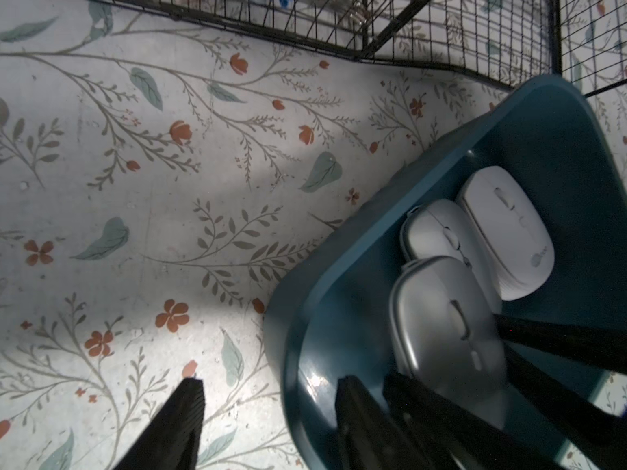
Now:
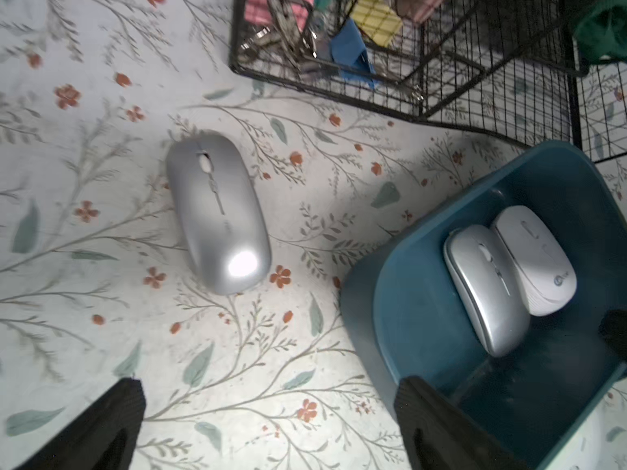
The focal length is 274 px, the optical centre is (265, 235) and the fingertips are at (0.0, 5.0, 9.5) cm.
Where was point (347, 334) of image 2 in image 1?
[274, 376]
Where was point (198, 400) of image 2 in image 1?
out of view
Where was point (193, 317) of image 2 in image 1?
[32, 406]
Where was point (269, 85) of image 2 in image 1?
[121, 11]
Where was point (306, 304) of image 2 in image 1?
[217, 346]
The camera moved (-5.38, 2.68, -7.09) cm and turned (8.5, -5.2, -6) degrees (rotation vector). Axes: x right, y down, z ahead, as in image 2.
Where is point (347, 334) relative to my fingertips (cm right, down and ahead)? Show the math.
Same point in image 1: (274, 376)
Lens distortion: small
Without the rotation = (274, 376) rotated by (-8.5, 5.2, 6) degrees = (282, 435)
Parallax in y = 435 − 334 = 101 px
Pixels from centre = 435 − 235 = 200 px
Depth = (focal length × move down − pixels from centre × move ahead) ÷ parallax = (274 × 2.68 − 200 × (-7.09)) ÷ 101 = (734.32 − (-1418)) ÷ 101 = 2152.32 ÷ 101 = 21.3 cm
Right of the camera ≈ 6.4 cm
Down from the camera ≈ 7.3 cm
From the fingertips = (right, down, depth) − fingertips = (6.4, 7.3, 21.3) − (0.0, 5.0, 9.5) = (6.4, 2.3, 11.8) cm
If I closed now, would that point be between the fingertips? no
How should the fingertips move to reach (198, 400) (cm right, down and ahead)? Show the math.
Same point in image 1: out of view, so can't triangulate
Depth by eye ≈ 18.9 cm
Right of the camera ≈ -4.6 cm
Down from the camera ≈ 10.7 cm
From the fingertips = (right, down, depth) − fingertips = (-4.6, 10.7, 18.9) − (0.0, 5.0, 9.5) = (-4.6, 5.7, 9.4) cm
If I closed now, would that point be between the fingertips? no
